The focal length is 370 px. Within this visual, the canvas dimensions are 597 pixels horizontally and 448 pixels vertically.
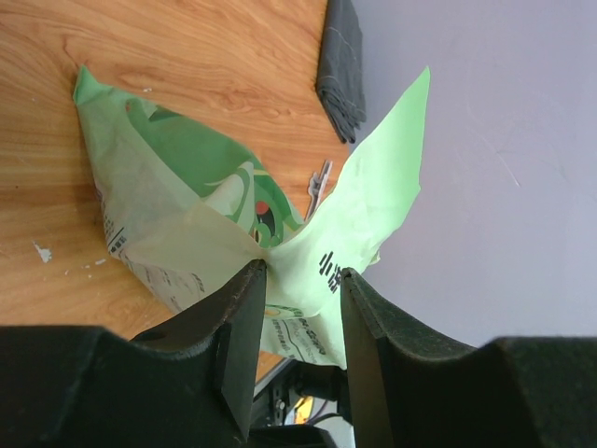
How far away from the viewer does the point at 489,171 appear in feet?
2.360

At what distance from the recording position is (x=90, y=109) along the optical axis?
0.253 m

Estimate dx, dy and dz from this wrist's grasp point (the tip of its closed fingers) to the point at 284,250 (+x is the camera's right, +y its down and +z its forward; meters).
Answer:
(-0.007, -0.009, 0.004)

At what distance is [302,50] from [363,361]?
1.904ft

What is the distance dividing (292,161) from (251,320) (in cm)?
47.0

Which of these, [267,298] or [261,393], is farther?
[261,393]

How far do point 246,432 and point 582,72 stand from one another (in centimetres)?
80.6

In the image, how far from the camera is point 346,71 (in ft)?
2.249

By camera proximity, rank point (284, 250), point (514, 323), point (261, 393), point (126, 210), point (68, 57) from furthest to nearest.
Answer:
point (514, 323), point (261, 393), point (68, 57), point (126, 210), point (284, 250)

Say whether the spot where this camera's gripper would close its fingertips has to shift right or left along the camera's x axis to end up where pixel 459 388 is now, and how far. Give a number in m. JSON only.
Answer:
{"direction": "right", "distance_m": 0.019}

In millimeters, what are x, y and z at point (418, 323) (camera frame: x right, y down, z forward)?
(28, 24, 89)

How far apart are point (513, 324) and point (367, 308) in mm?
774

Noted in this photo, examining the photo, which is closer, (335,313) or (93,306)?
(335,313)

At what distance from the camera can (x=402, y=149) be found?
177 millimetres

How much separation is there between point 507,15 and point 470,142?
0.237m

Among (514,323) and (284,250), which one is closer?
(284,250)

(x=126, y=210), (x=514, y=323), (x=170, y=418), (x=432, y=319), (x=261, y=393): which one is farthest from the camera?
(x=432, y=319)

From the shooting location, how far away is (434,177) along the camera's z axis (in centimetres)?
76.6

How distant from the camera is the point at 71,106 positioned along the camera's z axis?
258mm

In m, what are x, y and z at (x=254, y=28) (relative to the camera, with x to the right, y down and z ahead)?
(-0.063, -0.250, 0.454)

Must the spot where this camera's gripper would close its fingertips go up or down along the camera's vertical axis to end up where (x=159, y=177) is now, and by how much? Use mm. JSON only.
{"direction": "up", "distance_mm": 48}

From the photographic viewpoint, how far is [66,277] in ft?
0.851

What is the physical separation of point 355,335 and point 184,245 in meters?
0.123

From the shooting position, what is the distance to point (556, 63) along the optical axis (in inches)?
25.60

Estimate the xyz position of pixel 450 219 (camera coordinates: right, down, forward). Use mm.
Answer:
(306, -16, 763)

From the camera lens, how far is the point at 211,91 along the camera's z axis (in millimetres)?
388

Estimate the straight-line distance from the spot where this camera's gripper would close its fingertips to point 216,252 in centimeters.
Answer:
5.4
